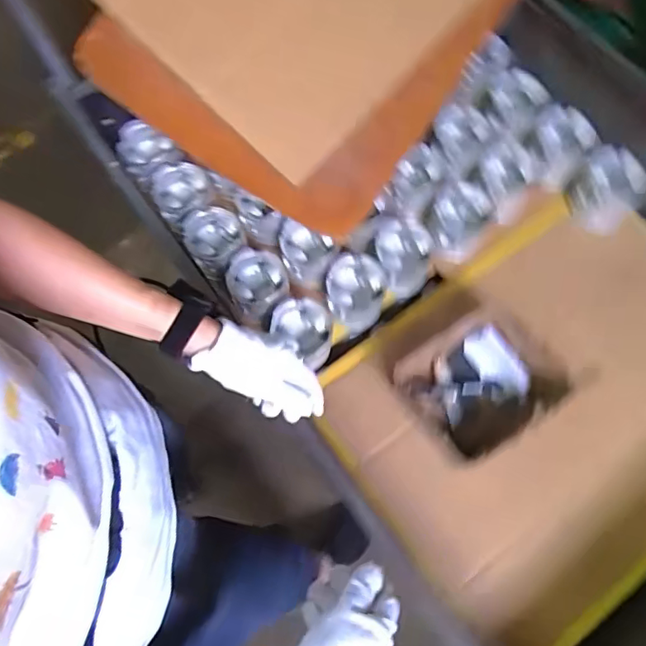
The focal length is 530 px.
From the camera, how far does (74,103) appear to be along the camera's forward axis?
786 mm

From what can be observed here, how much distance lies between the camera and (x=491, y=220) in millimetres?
840

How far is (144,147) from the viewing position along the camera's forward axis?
35.31 inches

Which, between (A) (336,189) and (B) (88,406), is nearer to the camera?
(B) (88,406)

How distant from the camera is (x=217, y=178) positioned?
87.4 centimetres

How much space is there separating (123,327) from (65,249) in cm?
8.1

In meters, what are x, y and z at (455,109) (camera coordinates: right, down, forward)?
(0.222, -0.357, 0.888)

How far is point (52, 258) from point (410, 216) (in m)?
0.562

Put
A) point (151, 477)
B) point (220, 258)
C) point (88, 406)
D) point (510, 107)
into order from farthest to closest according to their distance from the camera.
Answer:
1. point (510, 107)
2. point (220, 258)
3. point (151, 477)
4. point (88, 406)

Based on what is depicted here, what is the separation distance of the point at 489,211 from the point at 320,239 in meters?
0.271

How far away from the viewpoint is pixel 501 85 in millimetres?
904

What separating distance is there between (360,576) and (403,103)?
0.703 meters

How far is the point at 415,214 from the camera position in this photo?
84.3 cm

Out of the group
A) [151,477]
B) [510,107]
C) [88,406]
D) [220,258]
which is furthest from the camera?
[510,107]

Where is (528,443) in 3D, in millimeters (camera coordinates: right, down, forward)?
(345, 202, 891)

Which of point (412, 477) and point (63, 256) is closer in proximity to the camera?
point (63, 256)

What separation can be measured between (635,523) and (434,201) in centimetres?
55.8

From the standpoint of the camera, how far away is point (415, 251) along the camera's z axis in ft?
2.832

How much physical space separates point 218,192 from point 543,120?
0.552m

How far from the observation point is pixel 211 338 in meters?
0.469

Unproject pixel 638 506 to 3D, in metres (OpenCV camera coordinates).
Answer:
(0.466, 0.271, 0.782)

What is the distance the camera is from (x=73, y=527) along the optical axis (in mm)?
297

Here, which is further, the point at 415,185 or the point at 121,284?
the point at 415,185
